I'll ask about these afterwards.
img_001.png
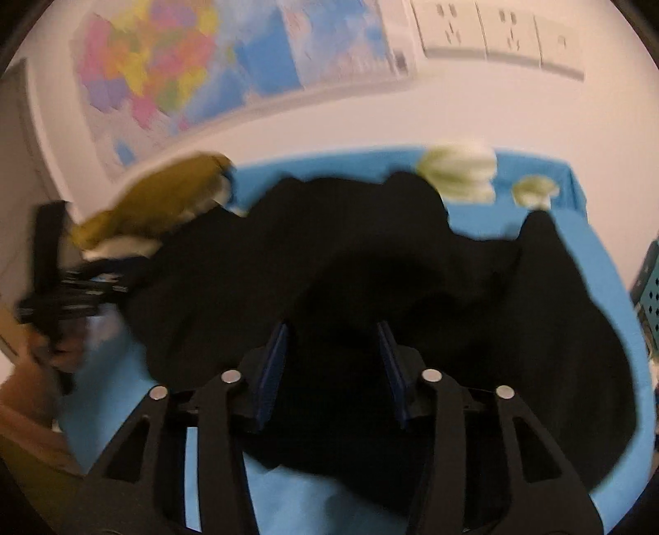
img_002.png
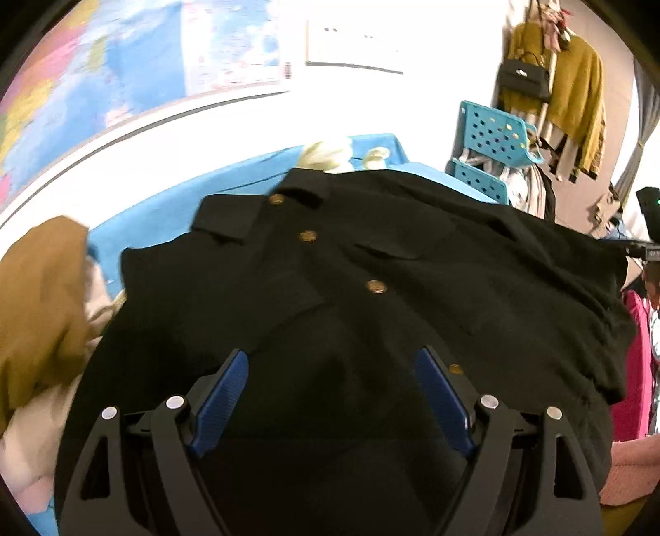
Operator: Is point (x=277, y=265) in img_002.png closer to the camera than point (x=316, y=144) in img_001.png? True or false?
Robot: True.
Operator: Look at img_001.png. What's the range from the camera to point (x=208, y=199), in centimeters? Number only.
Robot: 38.8
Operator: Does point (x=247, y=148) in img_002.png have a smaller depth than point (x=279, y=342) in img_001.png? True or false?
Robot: False.
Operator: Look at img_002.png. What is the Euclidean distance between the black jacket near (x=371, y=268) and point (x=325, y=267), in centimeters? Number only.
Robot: 3.8
